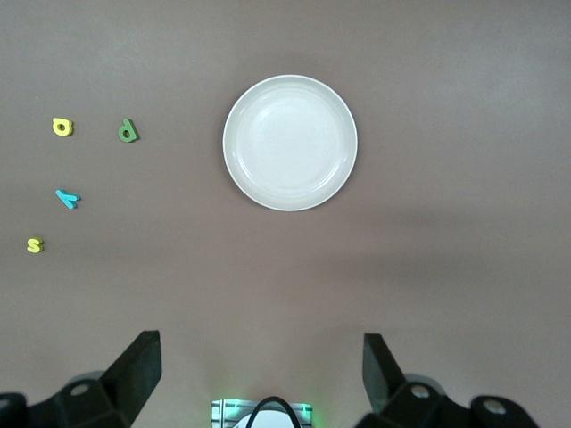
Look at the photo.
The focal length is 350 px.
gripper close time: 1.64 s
Prompt: What is the direct line distance between the point at column 147, row 313 and the beige plate seen at column 291, row 142?
Response: Approx. 15.4 inches

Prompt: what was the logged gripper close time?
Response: 1.64 s

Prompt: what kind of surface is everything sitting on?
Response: A plain, smooth grey-brown surface.

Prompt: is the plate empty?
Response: Yes, it's empty.

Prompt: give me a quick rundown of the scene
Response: A round white plate sits on a plain grey-brown surface, with four small colored letters scattered to its left. Two black gripper fingers come in from the bottom corners, with a shiny, greenish-lit object and a black curved piece between them.

Prompt: Under 10 inches from the camera, the beige plate seen at column 291, row 142?
Response: No

